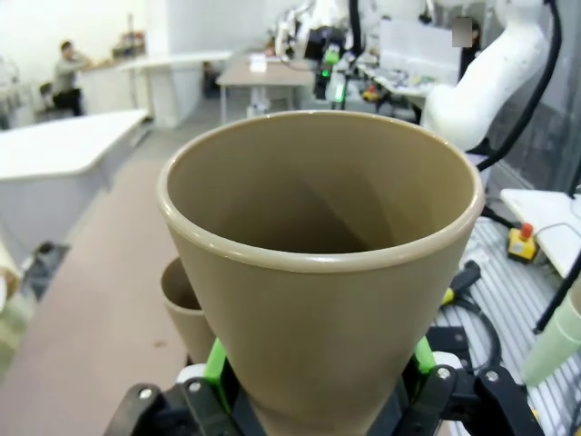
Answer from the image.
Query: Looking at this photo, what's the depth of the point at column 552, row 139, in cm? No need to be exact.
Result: 255 centimeters
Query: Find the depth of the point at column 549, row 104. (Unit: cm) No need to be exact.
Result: 249 centimeters
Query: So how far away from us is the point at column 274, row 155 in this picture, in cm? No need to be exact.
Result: 11 centimeters
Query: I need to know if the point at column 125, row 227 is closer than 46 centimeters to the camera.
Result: no
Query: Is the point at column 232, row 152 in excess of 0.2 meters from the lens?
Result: no
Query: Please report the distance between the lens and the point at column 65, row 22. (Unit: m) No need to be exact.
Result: 2.95 meters
